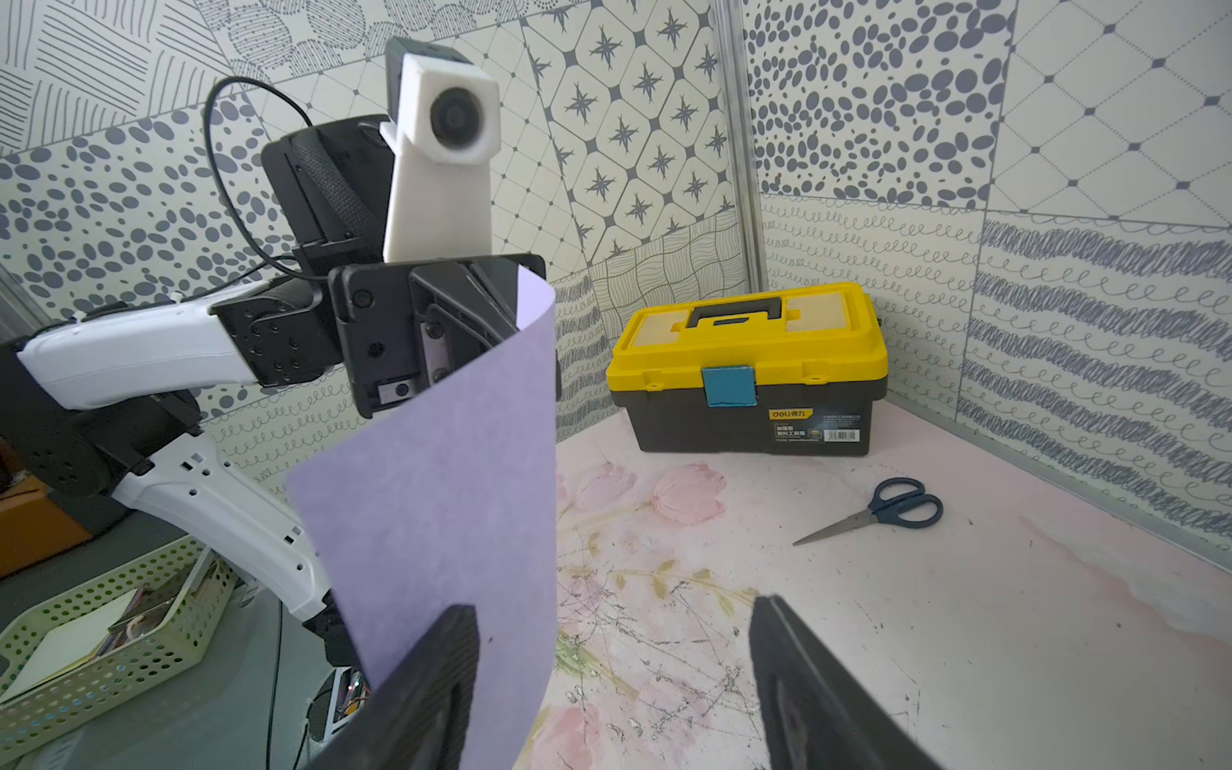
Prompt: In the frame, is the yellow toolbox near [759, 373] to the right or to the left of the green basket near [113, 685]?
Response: Right

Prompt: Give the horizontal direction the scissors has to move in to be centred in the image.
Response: Left

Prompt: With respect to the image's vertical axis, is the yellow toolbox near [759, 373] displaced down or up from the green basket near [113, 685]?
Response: Up

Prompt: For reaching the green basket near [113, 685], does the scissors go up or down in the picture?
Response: Down

